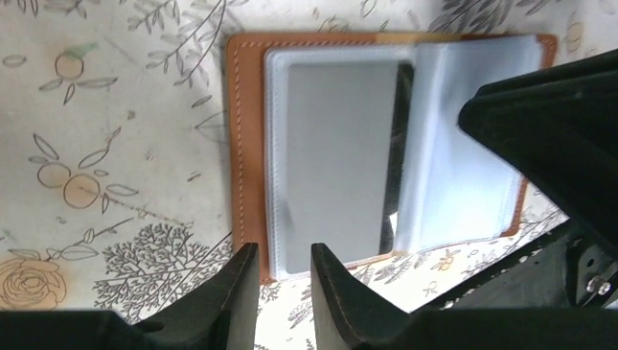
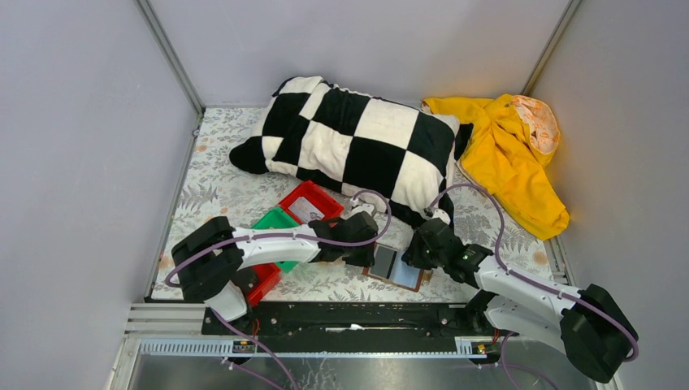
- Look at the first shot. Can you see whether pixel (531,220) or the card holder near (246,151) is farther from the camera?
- pixel (531,220)
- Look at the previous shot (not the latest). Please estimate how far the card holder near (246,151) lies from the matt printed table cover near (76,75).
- 0.062 metres
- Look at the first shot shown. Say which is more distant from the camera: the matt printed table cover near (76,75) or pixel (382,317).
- the matt printed table cover near (76,75)
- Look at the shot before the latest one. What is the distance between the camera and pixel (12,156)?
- 0.128 metres
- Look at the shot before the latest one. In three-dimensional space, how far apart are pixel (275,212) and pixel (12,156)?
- 0.092 metres
